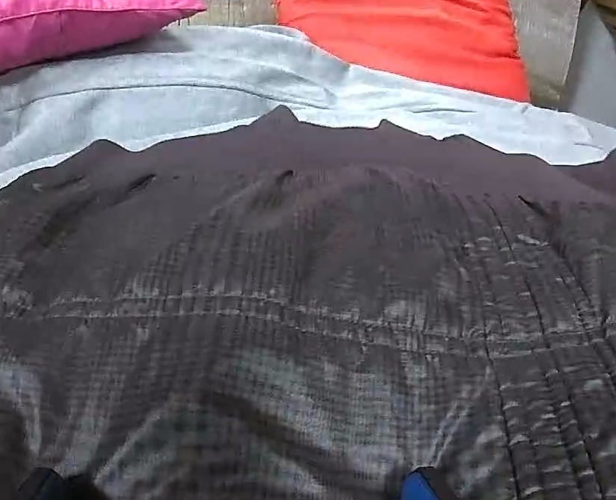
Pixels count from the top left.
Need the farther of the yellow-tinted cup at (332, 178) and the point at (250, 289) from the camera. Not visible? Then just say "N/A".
N/A
Where in the image do you see a grey blanket, and how far from the camera (in m)? Not visible? Then just say "N/A".
(157, 81), 0.38 m
